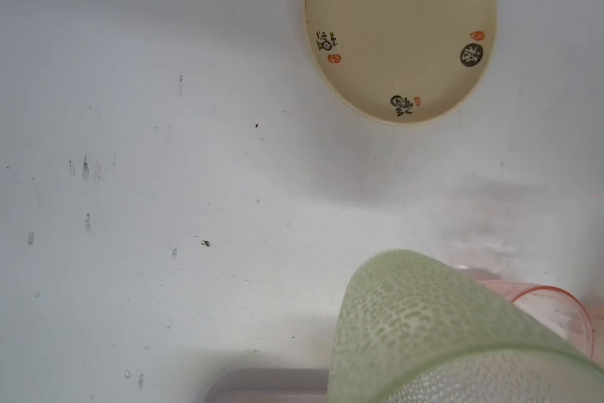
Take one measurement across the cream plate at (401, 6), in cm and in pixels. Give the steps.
Actual span ~ 14.8 cm
Edges: (307, 31), (495, 31)
Span in pixels = 495 - 307 = 188 px
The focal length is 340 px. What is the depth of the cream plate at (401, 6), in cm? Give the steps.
Depth = focal length * actual span / span in pixels = 340 * 14.8 / 188 = 26.8 cm
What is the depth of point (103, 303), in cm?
25.3
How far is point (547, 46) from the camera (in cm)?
29.1
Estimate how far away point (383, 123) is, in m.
0.257
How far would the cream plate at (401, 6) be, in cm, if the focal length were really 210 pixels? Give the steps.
Depth = focal length * actual span / span in pixels = 210 * 14.8 / 188 = 16.5 cm
